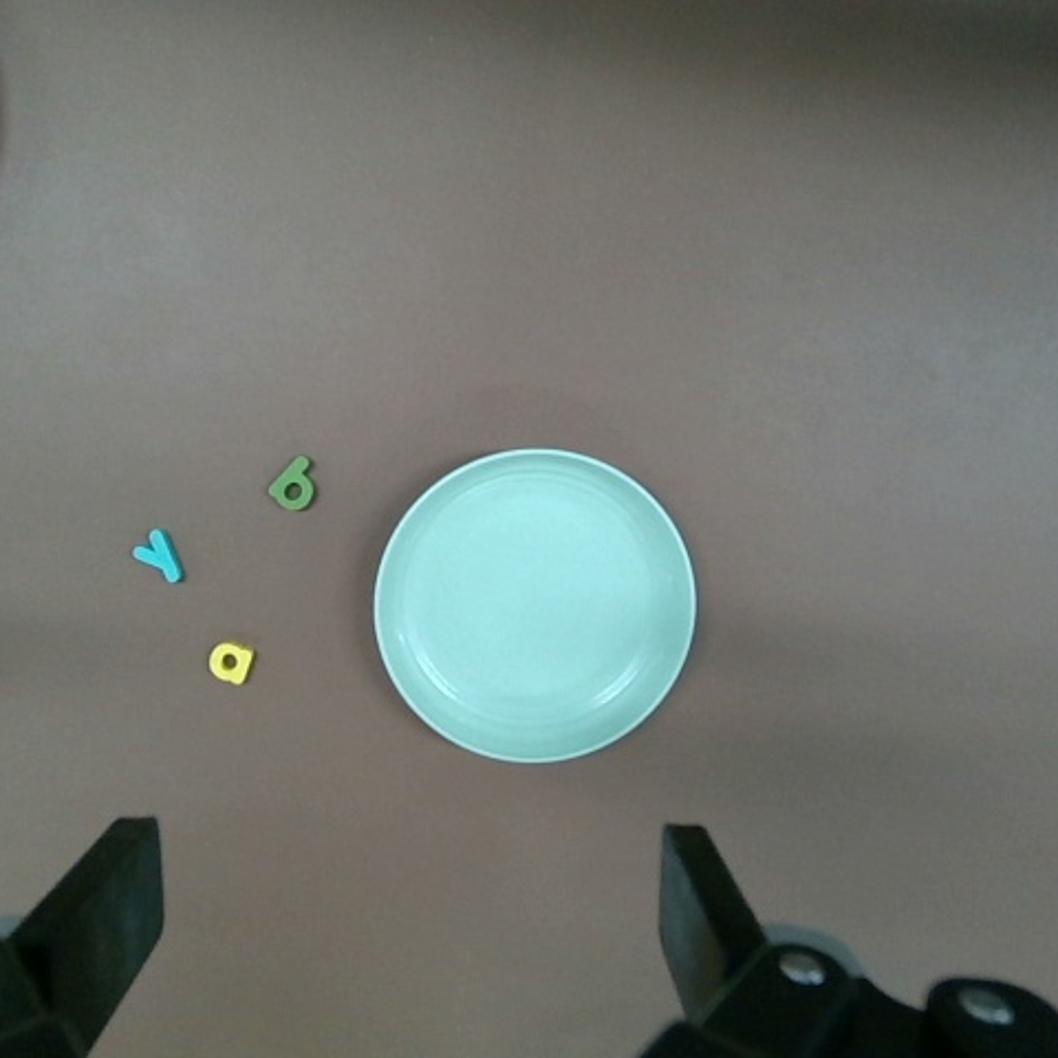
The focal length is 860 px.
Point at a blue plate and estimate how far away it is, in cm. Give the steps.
Location: (536, 583)
Edge pixels: (375, 606), (695, 606)
Apparent size = 695 - 375 = 320 px
True size ~ 19.8 cm
Distance = focal length * true size / apparent size = 860 * 19.8 / 320 = 53.2 cm
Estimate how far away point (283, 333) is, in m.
0.525
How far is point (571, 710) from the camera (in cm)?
55.8
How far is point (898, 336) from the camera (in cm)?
53.0
